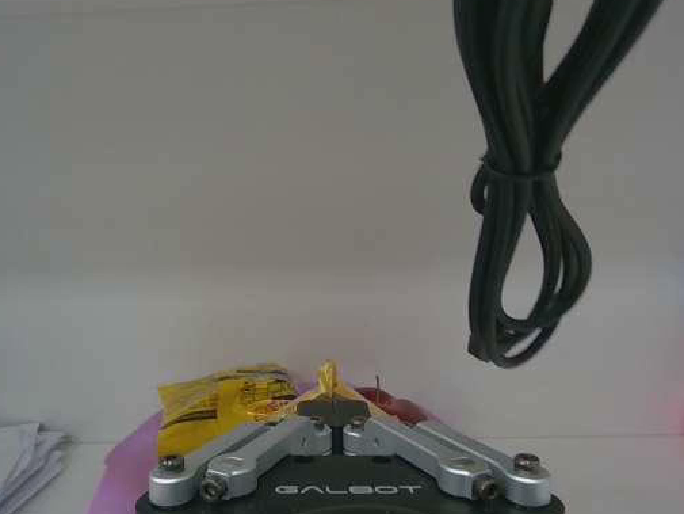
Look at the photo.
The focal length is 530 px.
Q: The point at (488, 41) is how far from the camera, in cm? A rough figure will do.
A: 11 cm
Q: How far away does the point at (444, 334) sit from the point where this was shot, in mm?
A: 407 mm
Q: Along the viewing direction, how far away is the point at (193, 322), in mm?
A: 402 mm
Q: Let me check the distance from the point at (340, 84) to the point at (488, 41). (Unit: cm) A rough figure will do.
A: 27 cm
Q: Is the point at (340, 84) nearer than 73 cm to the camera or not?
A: yes
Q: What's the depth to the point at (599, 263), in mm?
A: 399 mm
